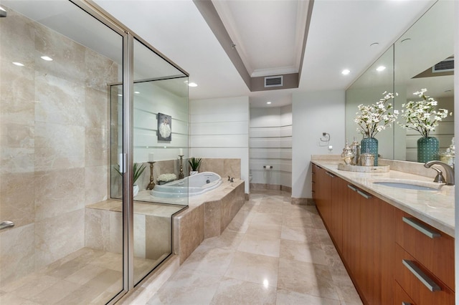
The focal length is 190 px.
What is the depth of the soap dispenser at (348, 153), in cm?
251.6
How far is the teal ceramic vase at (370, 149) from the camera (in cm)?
235.9
